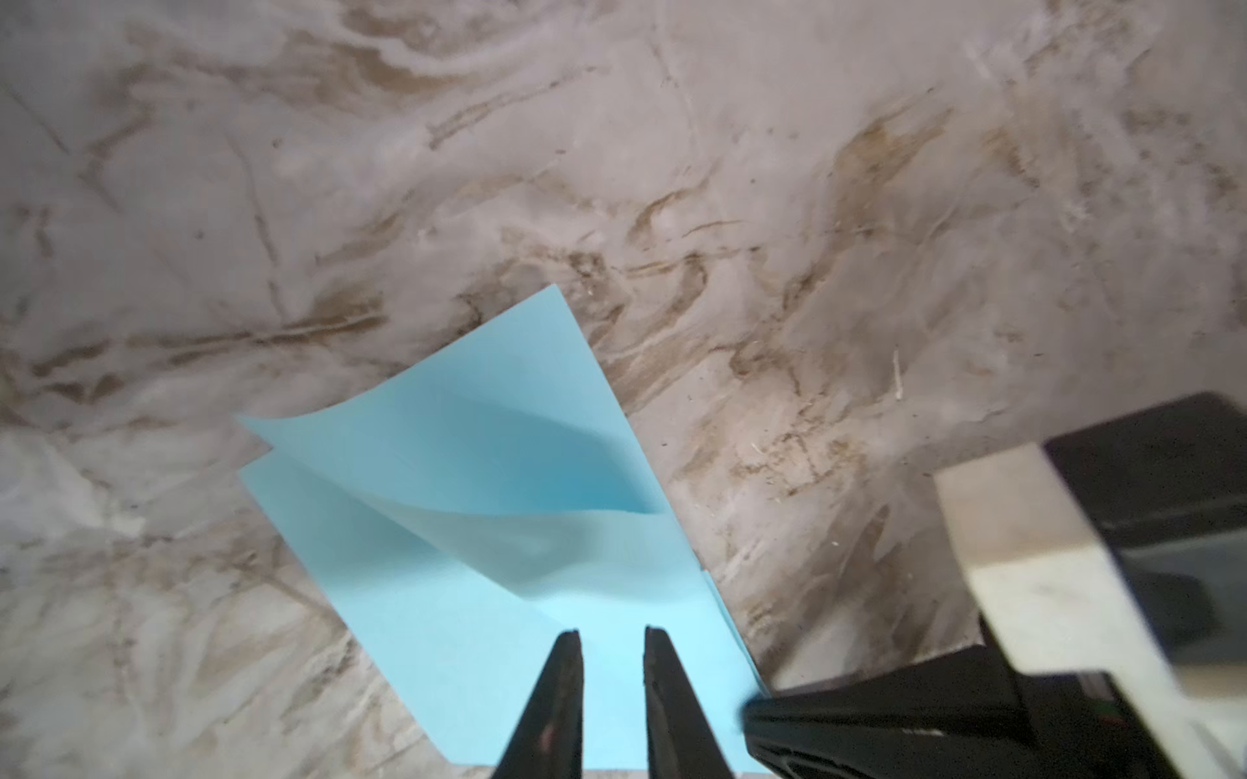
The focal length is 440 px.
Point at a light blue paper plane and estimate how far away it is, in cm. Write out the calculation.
Location: (465, 501)
Edges: (374, 662), (670, 507)
Apparent span = sqrt((670 - 374)^2 + (662 - 507)^2) = 334 px
True span ≈ 9.8 cm
Distance from the camera = focal length * true span / apparent span = 440 * 9.8 / 334 = 12.9 cm
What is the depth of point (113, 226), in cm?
10.6
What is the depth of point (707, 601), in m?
0.153
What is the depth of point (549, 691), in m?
0.076
